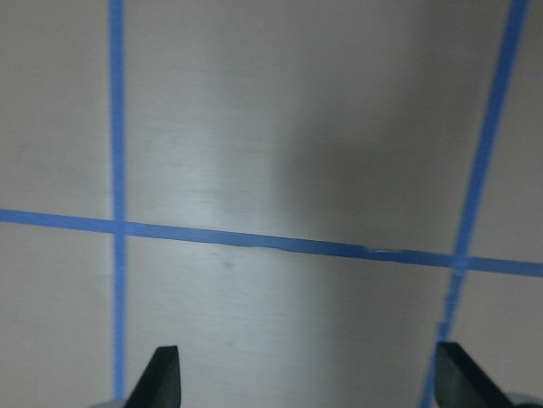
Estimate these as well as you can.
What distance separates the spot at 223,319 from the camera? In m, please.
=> The depth is 0.31 m.
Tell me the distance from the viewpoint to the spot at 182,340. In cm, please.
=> That's 32 cm.
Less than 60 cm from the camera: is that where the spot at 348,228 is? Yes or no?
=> yes
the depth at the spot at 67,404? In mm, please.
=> Roughly 350 mm.
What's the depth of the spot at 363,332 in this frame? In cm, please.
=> That's 31 cm.
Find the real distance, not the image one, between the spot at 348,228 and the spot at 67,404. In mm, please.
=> Approximately 278 mm.
